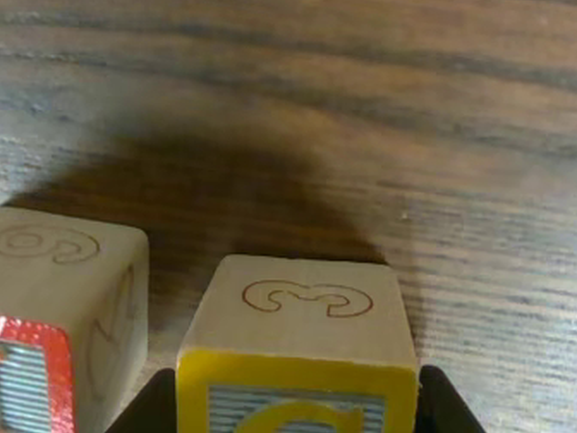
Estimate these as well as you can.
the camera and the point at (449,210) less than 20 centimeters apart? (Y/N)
Y.
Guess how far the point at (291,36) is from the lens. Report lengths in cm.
About 8.2 centimeters.
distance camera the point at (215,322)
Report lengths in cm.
About 7.8 centimeters.
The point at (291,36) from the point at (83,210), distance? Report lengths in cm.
About 4.8 centimeters.
